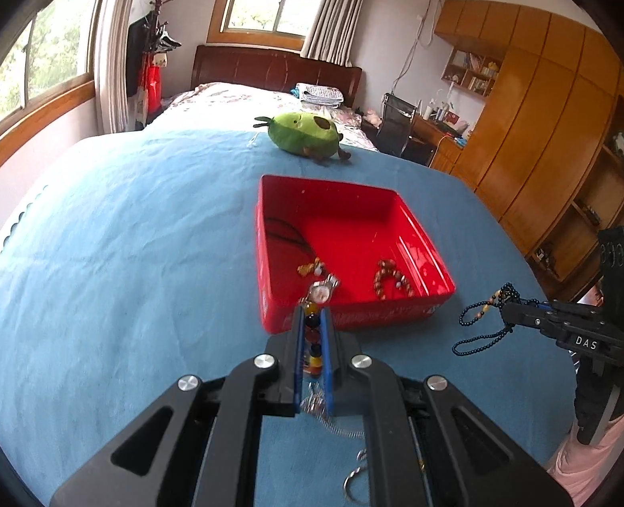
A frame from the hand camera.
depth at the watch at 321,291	30.8 centimeters
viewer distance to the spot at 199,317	25.3 centimeters
